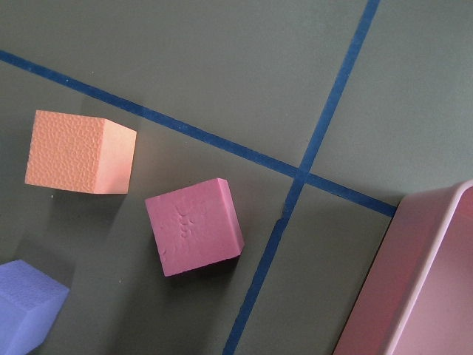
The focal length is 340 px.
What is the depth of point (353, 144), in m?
0.308
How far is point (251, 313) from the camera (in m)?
0.312
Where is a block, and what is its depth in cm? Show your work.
Location: (194, 222)
Endpoints: (184, 187), (206, 264)
Apparent size = sqrt((206 - 184)^2 + (264 - 187)^2) = 80 px
Real size: about 6.1 cm
Depth = focal length * real size / apparent size = 340 * 6.1 / 80 = 25.9 cm
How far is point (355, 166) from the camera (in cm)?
30.7
